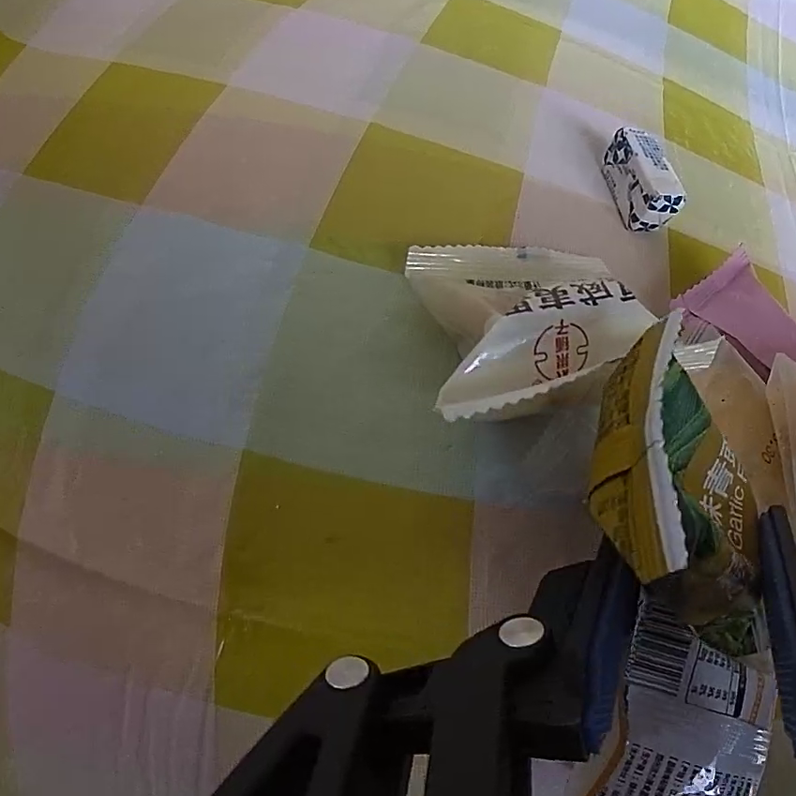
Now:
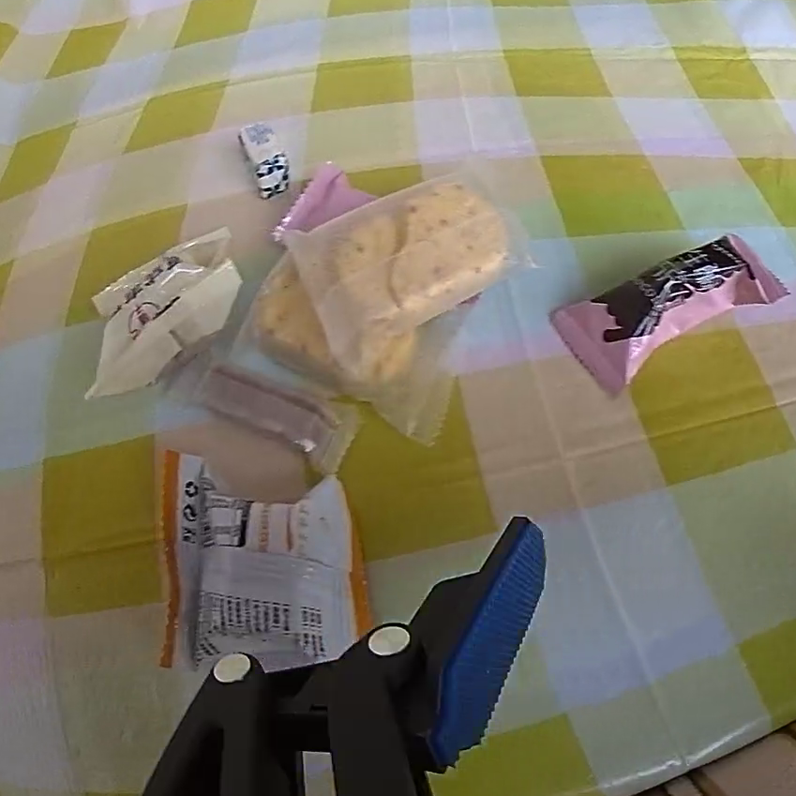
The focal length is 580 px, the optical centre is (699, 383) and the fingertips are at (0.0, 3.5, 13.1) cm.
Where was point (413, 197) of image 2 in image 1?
out of view
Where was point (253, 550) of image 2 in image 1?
[746, 723]
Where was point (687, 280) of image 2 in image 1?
out of view
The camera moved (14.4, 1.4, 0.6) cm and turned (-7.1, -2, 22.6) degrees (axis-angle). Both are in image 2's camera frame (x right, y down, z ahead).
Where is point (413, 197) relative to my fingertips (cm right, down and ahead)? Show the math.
In image 1: out of view, so can't triangulate
Depth: about 16.7 cm
Right of the camera: about -9.4 cm
Down from the camera: about -6.1 cm
Offset = (right, down, depth) - fingertips = (-9.4, -6.1, 16.7) - (0.0, 3.5, 13.1) = (-9.4, -9.6, 3.6) cm
Between the fingers? no
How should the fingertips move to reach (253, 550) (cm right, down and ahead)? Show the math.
In image 1: (746, 723)
Lens distortion: too large to triangulate
Depth: about 10.7 cm
Right of the camera: about -11.0 cm
Down from the camera: about 4.1 cm
Offset = (right, down, depth) - fingertips = (-11.0, 4.1, 10.7) - (0.0, 3.5, 13.1) = (-11.0, 0.6, -2.4) cm
Between the fingers? no
